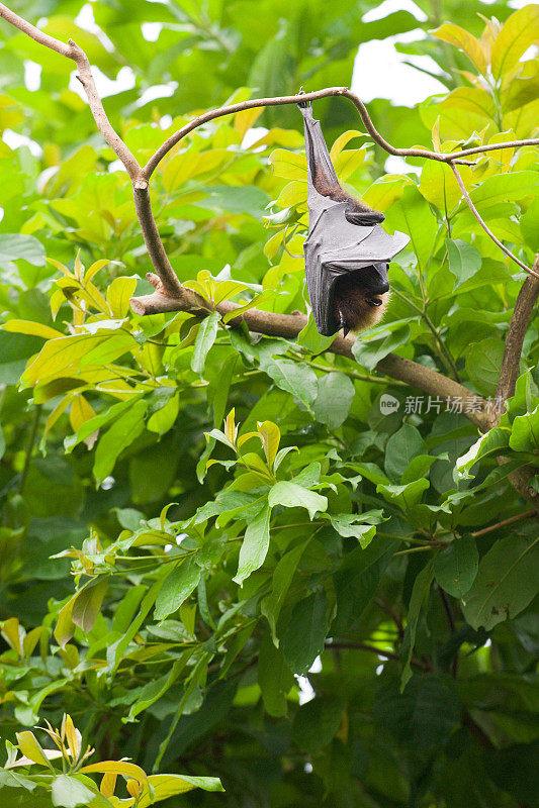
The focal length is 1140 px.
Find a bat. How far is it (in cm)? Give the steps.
Position in the image: (343, 245)
Endpoints: (310, 104), (359, 328)
Size in pixels = √((359 - 310)² + (328 - 104)²) = 229 px
True size ≈ 23.5 cm
Depth = focal length × true size / size in pixels = 1140 × 23.5 / 229 = 117.0 cm
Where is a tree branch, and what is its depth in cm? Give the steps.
Position in the image: (155, 246)
Endpoints: (137, 179), (173, 310)
Size in pixels = √((173 - 137)² + (310 - 179)²) = 136 px
True size ≈ 14.2 cm
Depth = focal length × true size / size in pixels = 1140 × 14.2 / 136 = 119.0 cm
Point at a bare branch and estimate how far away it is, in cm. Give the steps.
Position in the image: (337, 347)
Endpoints: (133, 299), (488, 405)
Size in pixels = √((488 - 133)² + (405 - 299)²) = 370 px
True size ≈ 43.7 cm
Depth = focal length × true size / size in pixels = 1140 × 43.7 / 370 = 134.6 cm
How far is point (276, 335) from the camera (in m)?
1.360
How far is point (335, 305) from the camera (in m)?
1.156
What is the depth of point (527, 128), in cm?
158.6
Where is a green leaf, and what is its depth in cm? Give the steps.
Position in the image: (414, 619)
Endpoints: (400, 691), (429, 562)
Size in pixels = √((429 - 400)² + (691 - 562)²) = 132 px
True size ≈ 15.4 cm
Depth = focal length × true size / size in pixels = 1140 × 15.4 / 132 = 133.0 cm
